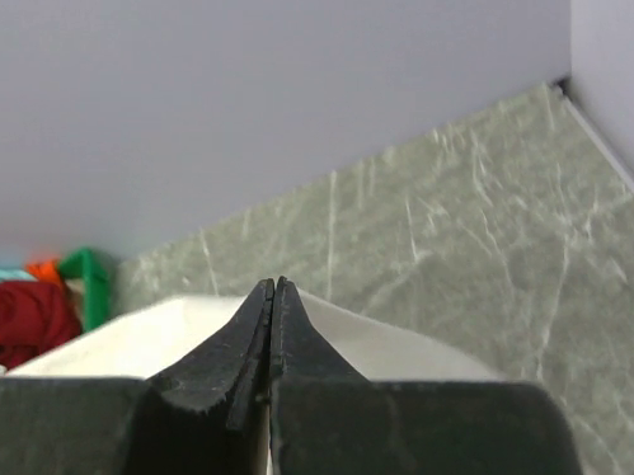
Depth of pixel (3, 188) from the viewer? Answer: 695mm
The orange t-shirt at (43, 269) from pixel (286, 136), distance? Answer: 477mm
Depth estimate for the orange t-shirt at (43, 269), please. Answer: 822mm
How far back from the lens is pixel (384, 230)? Answer: 692mm
how far is it pixel (313, 46) to pixel (384, 230) Answer: 258mm
Tell me whether pixel (313, 46) is closer to the camera than pixel (286, 136). (Y/N) Answer: Y
